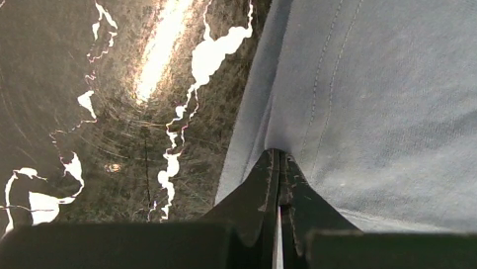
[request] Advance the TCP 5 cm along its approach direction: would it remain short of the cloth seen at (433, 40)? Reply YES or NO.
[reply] NO
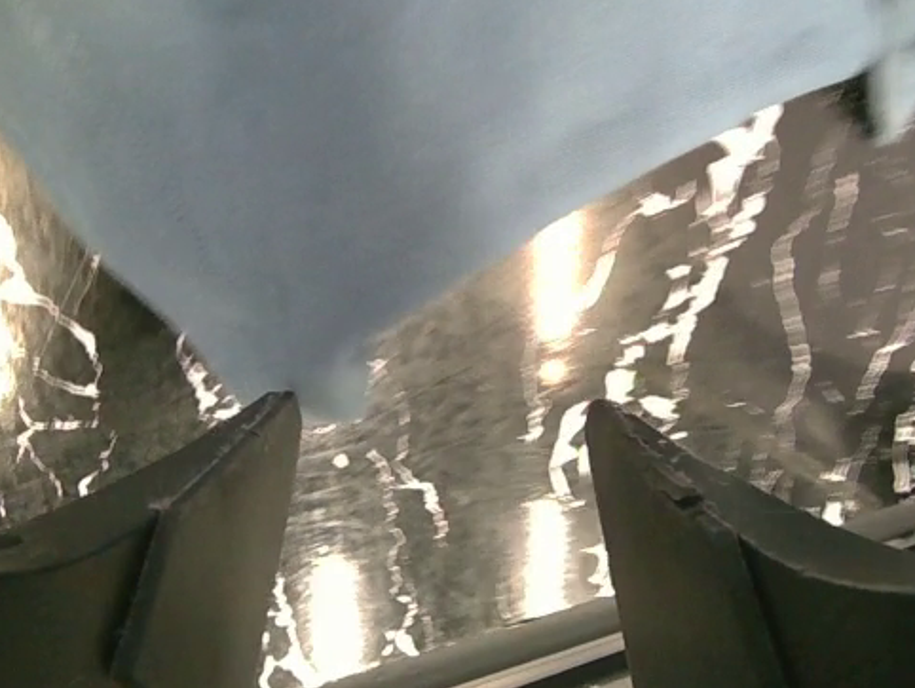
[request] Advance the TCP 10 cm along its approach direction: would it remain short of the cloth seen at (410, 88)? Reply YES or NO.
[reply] NO
